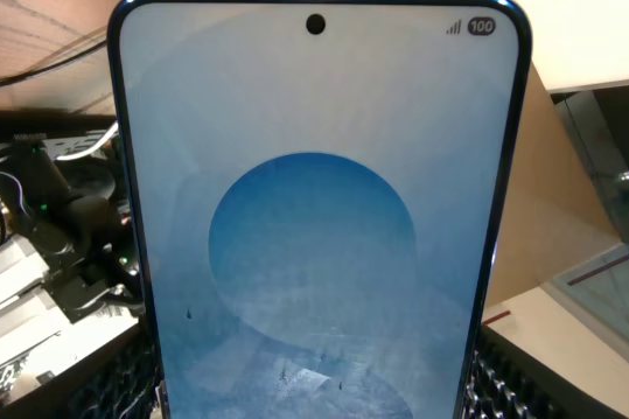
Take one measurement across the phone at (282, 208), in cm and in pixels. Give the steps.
Actual size: about 7.5 cm
Opposite edges: (133, 208), (501, 208)
Apparent size = 501 - 133 = 368 px
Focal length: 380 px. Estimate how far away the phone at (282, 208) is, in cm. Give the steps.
Depth = focal length * actual size / apparent size = 380 * 7.5 / 368 = 7.7 cm
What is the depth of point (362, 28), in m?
0.067
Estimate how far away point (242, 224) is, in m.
0.079
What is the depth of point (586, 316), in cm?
253.7
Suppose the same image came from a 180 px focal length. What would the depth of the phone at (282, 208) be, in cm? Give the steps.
Depth = focal length * actual size / apparent size = 180 * 7.5 / 368 = 3.7 cm
